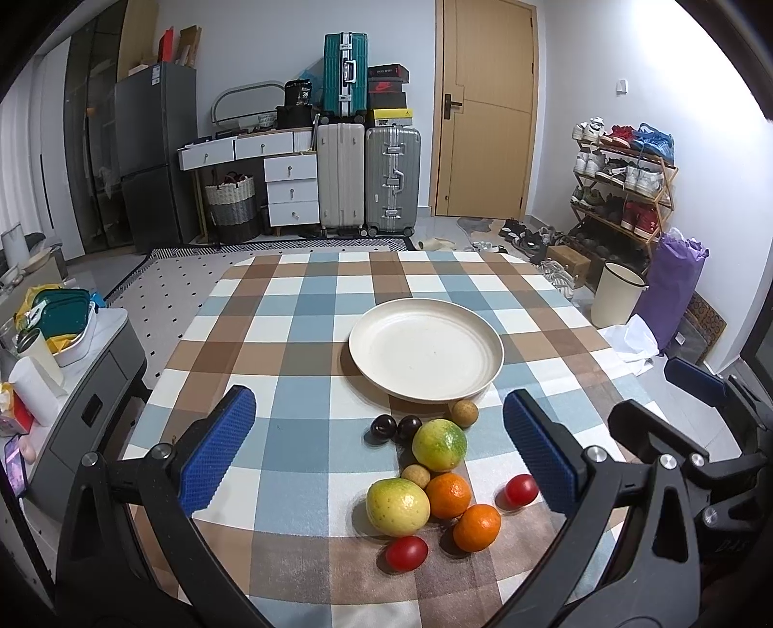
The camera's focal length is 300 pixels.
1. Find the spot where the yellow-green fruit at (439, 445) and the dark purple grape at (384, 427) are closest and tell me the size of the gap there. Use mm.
25
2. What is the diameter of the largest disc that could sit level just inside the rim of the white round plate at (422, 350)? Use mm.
184
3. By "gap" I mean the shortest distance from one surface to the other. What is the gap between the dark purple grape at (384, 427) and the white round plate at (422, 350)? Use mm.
52
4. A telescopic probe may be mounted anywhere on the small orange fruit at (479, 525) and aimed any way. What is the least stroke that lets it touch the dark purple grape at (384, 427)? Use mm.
103
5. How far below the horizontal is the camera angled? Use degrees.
35
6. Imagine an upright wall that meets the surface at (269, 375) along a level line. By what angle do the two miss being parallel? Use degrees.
90
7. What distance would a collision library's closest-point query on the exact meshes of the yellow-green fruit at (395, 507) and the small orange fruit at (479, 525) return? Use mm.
22
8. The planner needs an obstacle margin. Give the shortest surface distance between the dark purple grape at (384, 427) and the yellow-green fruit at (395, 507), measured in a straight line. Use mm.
62
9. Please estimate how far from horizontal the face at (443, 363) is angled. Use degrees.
2
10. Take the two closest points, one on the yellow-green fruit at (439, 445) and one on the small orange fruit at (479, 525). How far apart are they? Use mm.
41
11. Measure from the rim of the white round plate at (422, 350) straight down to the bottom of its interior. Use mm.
22
